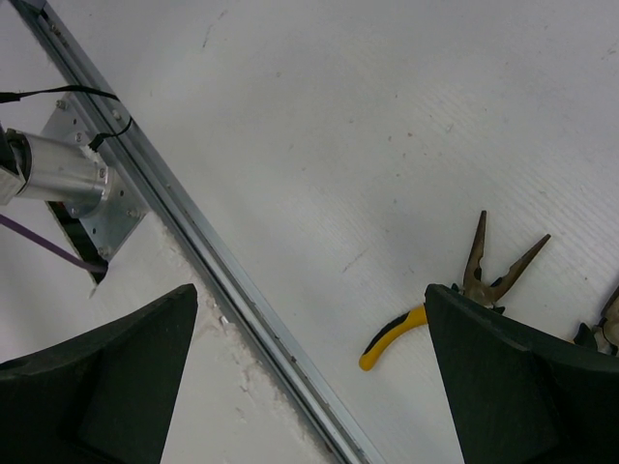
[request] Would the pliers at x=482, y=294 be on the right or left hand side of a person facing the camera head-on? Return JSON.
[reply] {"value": "left"}
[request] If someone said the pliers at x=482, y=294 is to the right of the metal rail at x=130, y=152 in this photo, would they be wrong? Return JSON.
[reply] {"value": "no"}
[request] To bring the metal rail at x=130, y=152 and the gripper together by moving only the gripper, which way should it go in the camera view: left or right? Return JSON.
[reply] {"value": "left"}
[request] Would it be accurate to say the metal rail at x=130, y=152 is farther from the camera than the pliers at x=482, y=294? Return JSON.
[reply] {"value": "yes"}
